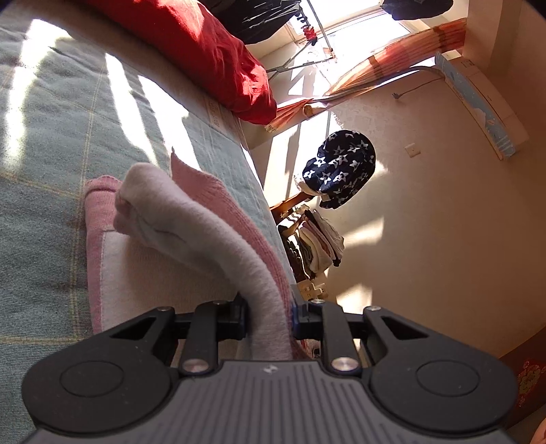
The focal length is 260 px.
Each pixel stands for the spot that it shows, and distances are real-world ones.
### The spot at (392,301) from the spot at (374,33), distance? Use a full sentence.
A straight line from the spot at (392,301) to the spot at (374,33) would be 8.3 feet long.

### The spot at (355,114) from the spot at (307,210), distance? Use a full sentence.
A straight line from the spot at (355,114) to the spot at (307,210) would be 3.3 feet long.

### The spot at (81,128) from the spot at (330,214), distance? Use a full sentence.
A straight line from the spot at (81,128) to the spot at (330,214) would be 5.2 feet long.

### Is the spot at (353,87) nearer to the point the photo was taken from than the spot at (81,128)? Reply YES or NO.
NO.

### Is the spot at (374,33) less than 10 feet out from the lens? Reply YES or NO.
YES.

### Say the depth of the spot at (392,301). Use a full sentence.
Relative to the camera, the spot at (392,301) sits at a depth of 4.6 feet.

